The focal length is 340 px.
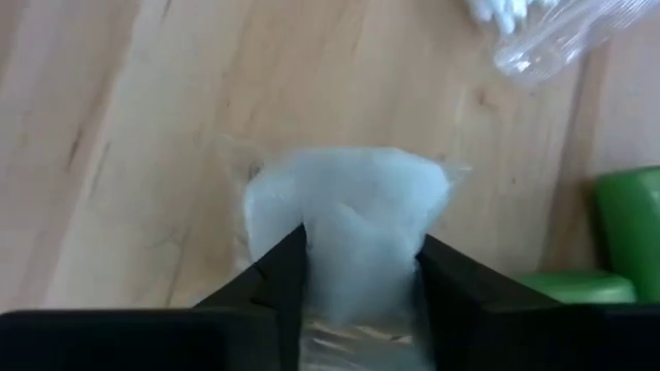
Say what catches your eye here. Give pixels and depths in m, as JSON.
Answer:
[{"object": "white crinkly packet", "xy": [351, 223], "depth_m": 0.093}, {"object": "green tube", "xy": [624, 223], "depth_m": 0.111}]

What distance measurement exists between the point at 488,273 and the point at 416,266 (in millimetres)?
19

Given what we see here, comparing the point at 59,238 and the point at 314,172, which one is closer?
the point at 314,172

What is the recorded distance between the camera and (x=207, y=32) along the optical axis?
0.13 m

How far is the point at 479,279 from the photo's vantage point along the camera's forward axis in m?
0.07

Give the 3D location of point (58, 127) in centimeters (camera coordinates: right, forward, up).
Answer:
(-10.4, 12.8, 2.2)

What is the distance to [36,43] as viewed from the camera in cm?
13.1

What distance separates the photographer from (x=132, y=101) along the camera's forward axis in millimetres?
129

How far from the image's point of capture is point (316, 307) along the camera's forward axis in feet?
0.30

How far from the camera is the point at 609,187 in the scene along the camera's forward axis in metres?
0.11

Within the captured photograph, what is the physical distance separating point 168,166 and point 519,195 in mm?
134

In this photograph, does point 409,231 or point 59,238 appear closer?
point 409,231

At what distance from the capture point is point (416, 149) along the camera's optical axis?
0.13 meters

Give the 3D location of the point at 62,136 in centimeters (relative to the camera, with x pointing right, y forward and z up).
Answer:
(-10.2, 12.8, 1.8)

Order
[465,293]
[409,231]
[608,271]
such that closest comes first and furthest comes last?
[465,293] < [409,231] < [608,271]

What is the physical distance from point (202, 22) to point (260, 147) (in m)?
0.06

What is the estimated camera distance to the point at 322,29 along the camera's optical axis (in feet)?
0.43

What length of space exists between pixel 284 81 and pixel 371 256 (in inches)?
3.04
